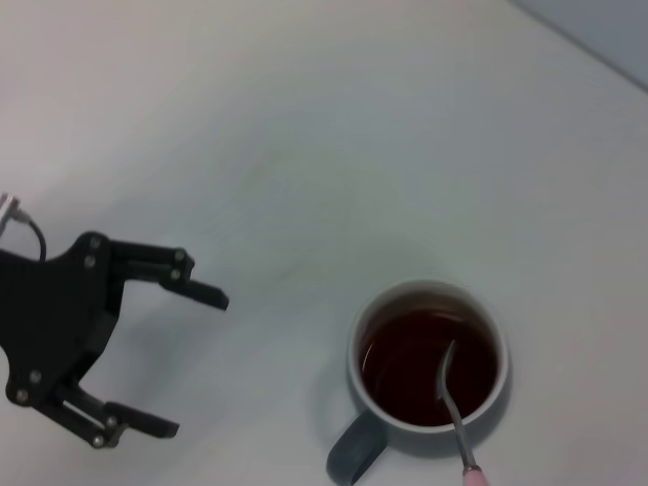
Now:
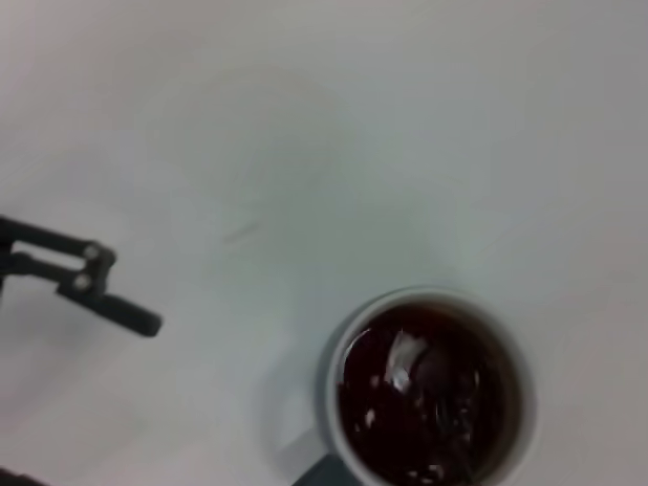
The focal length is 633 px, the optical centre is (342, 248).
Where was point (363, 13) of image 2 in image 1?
[356, 105]
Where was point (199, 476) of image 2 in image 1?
[271, 459]
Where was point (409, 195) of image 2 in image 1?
[407, 229]
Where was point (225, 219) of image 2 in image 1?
[271, 266]
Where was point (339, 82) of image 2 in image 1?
[344, 156]
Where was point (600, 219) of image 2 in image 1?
[558, 225]
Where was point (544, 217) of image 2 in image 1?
[514, 230]
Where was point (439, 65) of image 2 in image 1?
[418, 132]
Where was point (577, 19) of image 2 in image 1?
[519, 83]
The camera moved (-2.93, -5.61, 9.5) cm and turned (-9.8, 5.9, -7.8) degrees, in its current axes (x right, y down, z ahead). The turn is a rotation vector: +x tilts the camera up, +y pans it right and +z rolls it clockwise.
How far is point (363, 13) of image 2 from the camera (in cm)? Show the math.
Match in image 1: (356, 105)
Lens distortion: small
Corrected for the turn = (356, 105) rotated by (9.8, -5.9, 7.8) degrees = (318, -16)
Disparity in x = 318 - 363 = -45 px
Pixels from centre = 318 - 342 = -24 px
Depth = (focal length · move right - pixels from centre · move ahead) / disparity = (633 · (-2.93) - (-24) · 9.5) / (-45) = (-1854.69 - (-228)) / (-45) = -1626.69 / (-45) = 36.1 cm
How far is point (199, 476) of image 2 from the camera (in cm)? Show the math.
Match in image 1: (271, 459)
Lens distortion: small
Corrected for the turn = (271, 459) rotated by (9.8, -5.9, 7.8) degrees = (188, 332)
Disparity in y = 332 - 476 = -144 px
Pixels from centre = 332 - 248 = 84 px
Depth = (focal length · move down - pixels from centre · move ahead) / disparity = (633 · (-5.61) - 84 · 9.5) / (-144) = (-3551.13 - 798) / (-144) = -4349.13 / (-144) = 30.2 cm
